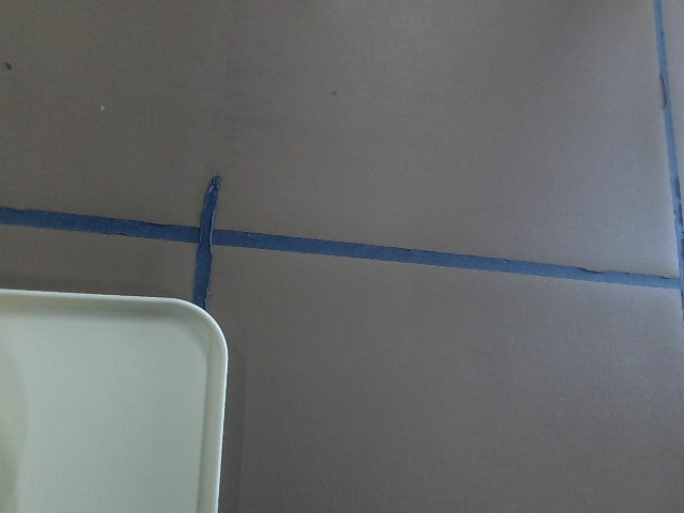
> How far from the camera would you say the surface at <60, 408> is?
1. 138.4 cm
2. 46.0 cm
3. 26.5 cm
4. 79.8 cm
3.
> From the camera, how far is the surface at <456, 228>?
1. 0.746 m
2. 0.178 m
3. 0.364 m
3.
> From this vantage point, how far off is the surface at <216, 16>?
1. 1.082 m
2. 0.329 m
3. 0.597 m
2.
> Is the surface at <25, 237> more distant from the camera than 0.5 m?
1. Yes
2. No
2.
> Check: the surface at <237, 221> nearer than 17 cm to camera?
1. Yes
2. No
2.
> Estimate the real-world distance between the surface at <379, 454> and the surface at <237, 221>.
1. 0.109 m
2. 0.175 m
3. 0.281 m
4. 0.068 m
2.
